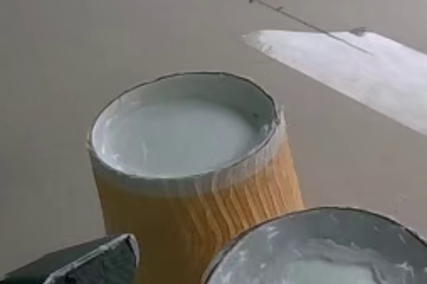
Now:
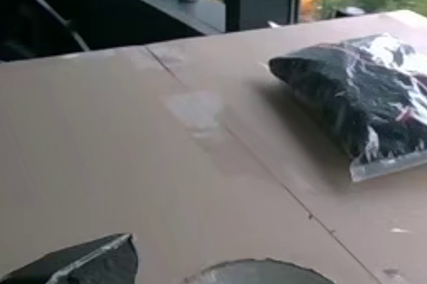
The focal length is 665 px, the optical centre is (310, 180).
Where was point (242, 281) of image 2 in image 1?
moved
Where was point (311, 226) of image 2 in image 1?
[255, 8]
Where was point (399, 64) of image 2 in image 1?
out of view
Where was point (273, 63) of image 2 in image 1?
out of view
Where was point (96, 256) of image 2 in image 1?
on the gripper
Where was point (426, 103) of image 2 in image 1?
out of view
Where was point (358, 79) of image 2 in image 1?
out of view
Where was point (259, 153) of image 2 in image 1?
out of view
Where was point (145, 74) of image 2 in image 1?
out of view
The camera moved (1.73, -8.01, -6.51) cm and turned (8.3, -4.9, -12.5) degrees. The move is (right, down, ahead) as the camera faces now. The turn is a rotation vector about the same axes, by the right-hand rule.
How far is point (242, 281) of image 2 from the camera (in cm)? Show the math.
Same point in image 1: it moved, so can't triangulate
Depth ≈ 21.2 cm
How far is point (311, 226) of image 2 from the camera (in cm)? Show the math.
Same point in image 1: (255, 8)
Lens distortion: small
Without the rotation = (255, 8) rotated by (-8.3, 4.9, 12.5) degrees = (339, 106)
Shift in y = 106 - 226 = -120 px
Pixels from centre = 106 - 180 = -74 px
Depth = (focal length * move down - pixels from centre * move ahead) / shift = (665 * (-8.01) - (-74) * (-6.51)) / (-120) = (-5326.65 - 481.74) / (-120) = -5808.39 / (-120) = 48.4 cm
